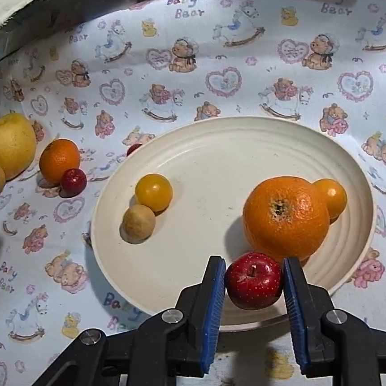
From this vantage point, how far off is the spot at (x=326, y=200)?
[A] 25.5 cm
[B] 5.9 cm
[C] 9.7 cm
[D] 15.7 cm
[D]
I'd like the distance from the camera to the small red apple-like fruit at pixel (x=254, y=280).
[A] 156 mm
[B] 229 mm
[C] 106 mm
[C]
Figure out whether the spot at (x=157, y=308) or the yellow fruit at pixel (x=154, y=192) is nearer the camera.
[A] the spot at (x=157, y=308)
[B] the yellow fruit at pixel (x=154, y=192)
[A]
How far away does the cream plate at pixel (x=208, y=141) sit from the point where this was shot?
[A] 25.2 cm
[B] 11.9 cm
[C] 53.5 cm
[A]
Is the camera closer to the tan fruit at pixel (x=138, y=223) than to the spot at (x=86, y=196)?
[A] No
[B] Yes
[B]
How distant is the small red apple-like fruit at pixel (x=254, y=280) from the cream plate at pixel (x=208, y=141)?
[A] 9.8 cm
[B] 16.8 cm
[B]
